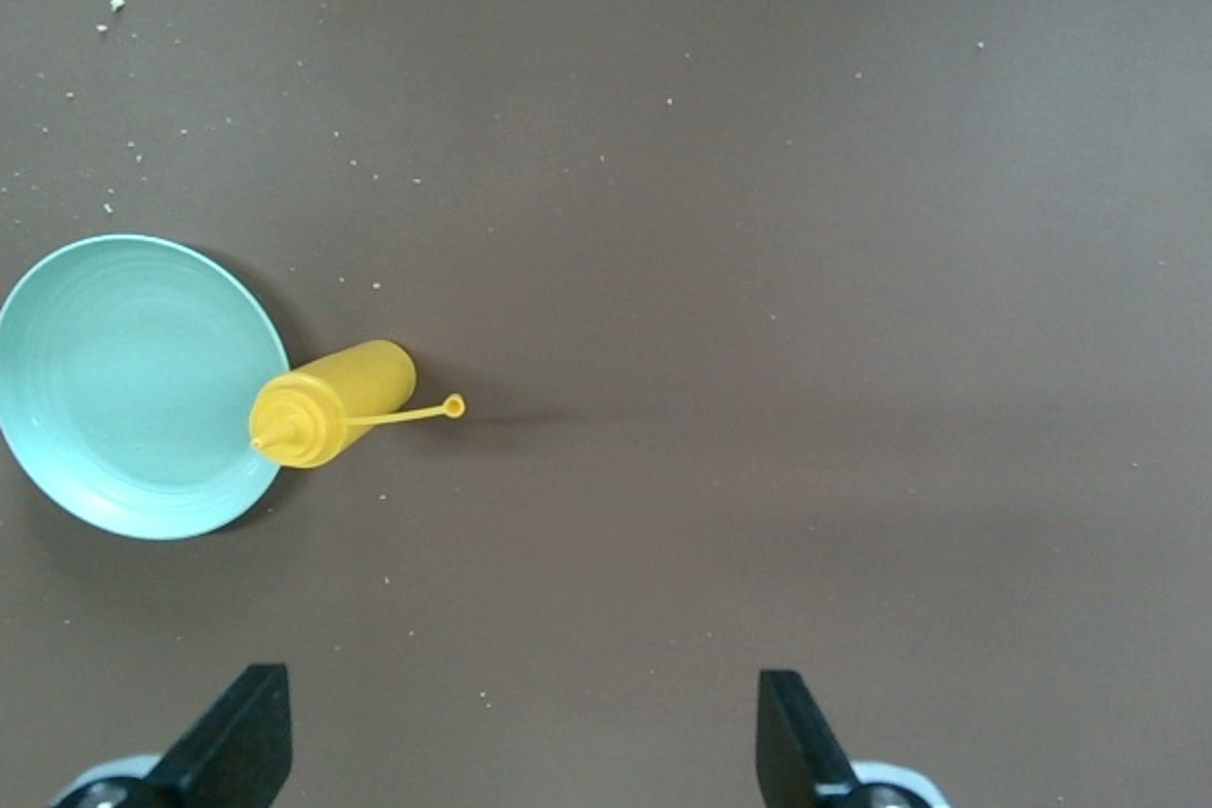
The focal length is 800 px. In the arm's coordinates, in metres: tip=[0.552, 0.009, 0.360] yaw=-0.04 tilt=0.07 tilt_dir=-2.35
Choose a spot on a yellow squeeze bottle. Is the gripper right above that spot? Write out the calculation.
Yellow squeeze bottle: at (312, 413)
Where the gripper would land: (589, 395)
Offset right in the picture ≈ -0.128 m
Offset up in the picture ≈ 0.017 m, after correcting for the viewing angle (in raw pixels, the point is below the landing spot)
Picture right, in the arm's axes = (cos(yaw), sin(yaw)) = (cos(-0.04), sin(-0.04)) = (0.999, -0.040)
Picture up, in the arm's axes = (-sin(yaw), cos(yaw)) = (0.040, 0.999)
Move = offset right · picture right + offset up · picture up = -0.128 · (0.999, -0.040) + 0.017 · (0.040, 0.999) = (-0.127, 0.022) m
Target = tip + move = (0.552, 0.009) + (-0.127, 0.022) = (0.425, 0.031) m
Distance to move = √((-0.127)² + 0.022²) = 0.129 m
Lined up (within 0.02 m)? 0.129 ≥ 0.02, so no
